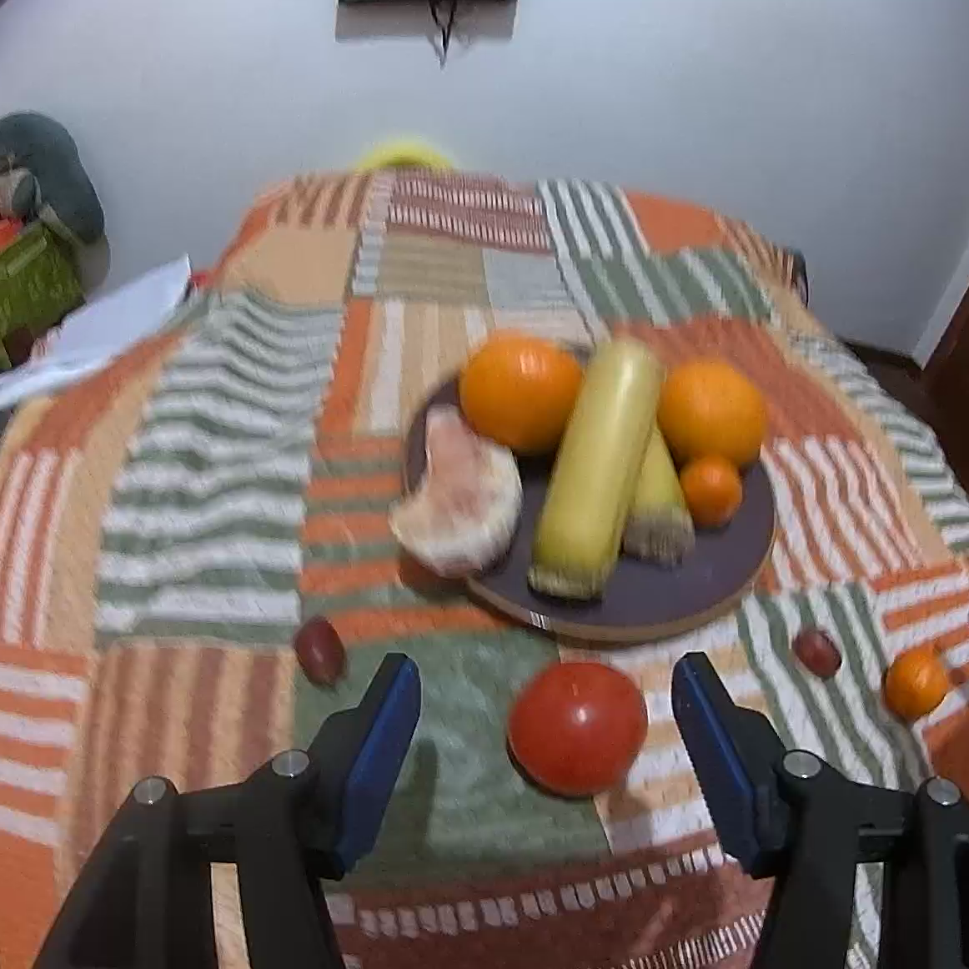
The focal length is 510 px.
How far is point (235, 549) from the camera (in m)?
0.200
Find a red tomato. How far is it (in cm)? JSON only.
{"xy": [577, 730], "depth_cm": 15.0}
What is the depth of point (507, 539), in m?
0.210
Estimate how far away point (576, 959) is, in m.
0.125
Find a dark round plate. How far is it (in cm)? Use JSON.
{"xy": [715, 571], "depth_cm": 23.3}
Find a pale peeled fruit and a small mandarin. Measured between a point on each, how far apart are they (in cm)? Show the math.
Pale peeled fruit: at (458, 506), depth ≈ 20.7 cm
Small mandarin: at (710, 489), depth ≈ 23.8 cm
Gap across the image ≈ 11.5 cm
Depth gap = 23.8 − 20.7 = 3.1 cm
Total distance = √(gap across the image² + depth gap²) = √(11.5² + 3.1²) = 11.9 cm
